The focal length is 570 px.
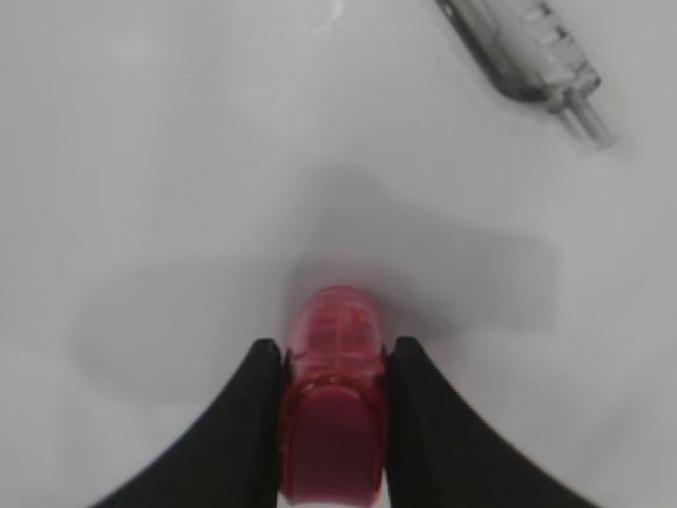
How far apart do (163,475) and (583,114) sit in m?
0.096

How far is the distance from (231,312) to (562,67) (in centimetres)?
8.4

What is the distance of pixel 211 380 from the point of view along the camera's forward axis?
13.5cm

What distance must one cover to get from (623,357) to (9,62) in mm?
144

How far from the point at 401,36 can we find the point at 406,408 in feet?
0.231

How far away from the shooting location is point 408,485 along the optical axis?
9.6cm

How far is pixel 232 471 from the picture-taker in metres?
0.074

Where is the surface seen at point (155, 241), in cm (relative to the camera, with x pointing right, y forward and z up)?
(-4.0, 12.6, 0.3)

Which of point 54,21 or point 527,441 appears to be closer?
point 54,21

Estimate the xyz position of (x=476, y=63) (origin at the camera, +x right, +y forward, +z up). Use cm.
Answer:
(2.7, 11.2, 3.7)

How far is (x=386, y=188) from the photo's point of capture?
0.121 metres

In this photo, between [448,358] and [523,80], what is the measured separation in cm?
6.2

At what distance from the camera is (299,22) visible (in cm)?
11.2

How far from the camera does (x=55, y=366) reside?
136mm

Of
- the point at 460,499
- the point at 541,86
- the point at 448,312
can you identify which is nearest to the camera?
the point at 460,499

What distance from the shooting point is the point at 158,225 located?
125 millimetres

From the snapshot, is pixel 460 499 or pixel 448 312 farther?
pixel 448 312

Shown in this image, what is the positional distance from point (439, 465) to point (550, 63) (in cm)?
7.3

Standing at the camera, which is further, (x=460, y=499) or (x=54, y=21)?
(x=54, y=21)

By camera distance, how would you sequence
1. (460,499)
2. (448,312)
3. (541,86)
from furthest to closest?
(448,312) → (541,86) → (460,499)

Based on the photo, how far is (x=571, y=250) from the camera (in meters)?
0.123

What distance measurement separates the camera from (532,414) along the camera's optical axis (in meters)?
0.134

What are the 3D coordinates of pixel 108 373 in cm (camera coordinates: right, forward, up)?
(-5.3, 13.6, -2.8)
